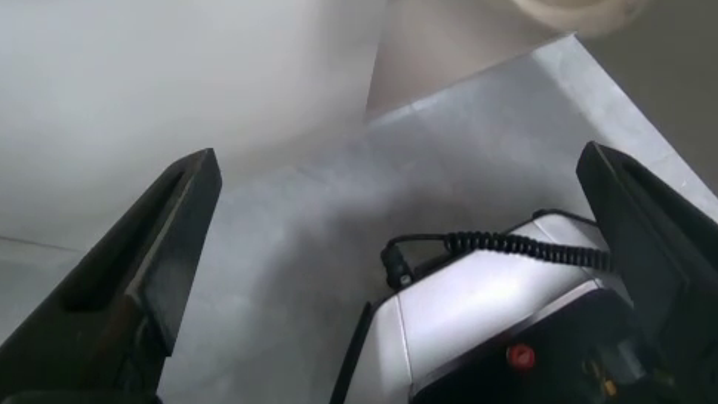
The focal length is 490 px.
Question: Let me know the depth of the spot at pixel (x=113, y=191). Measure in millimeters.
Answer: 482 mm

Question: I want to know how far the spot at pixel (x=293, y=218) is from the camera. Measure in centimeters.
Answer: 72.6 cm

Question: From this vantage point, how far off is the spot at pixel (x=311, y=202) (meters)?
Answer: 0.734 m

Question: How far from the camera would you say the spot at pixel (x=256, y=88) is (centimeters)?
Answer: 42.5 cm

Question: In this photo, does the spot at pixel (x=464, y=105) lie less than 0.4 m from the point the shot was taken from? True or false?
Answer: false

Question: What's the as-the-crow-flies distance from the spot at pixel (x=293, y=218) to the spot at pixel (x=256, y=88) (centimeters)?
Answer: 32.5 cm

